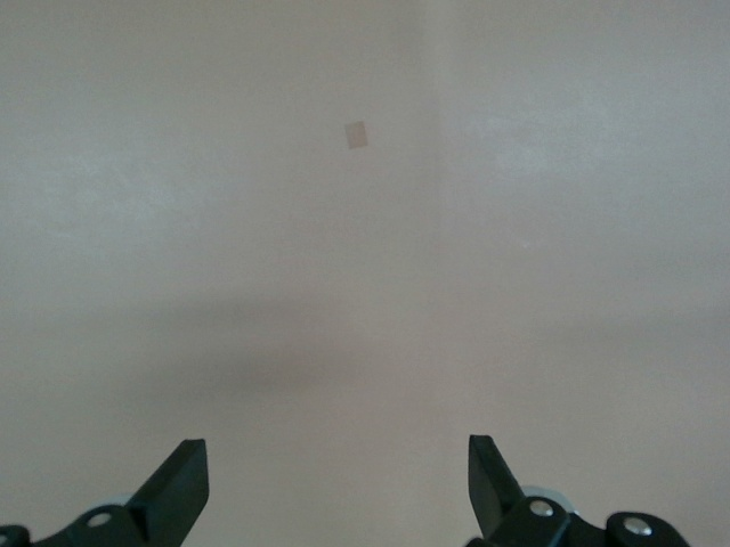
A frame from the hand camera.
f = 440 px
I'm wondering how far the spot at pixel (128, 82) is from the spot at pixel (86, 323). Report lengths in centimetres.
about 30.9 cm

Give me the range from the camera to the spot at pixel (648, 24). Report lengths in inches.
about 19.5 in

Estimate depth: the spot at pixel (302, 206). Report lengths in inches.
about 21.3 in

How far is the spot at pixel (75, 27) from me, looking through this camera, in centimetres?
about 52.0 cm

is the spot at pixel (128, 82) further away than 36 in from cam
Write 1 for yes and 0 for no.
0

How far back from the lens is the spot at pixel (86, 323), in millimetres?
about 576 mm

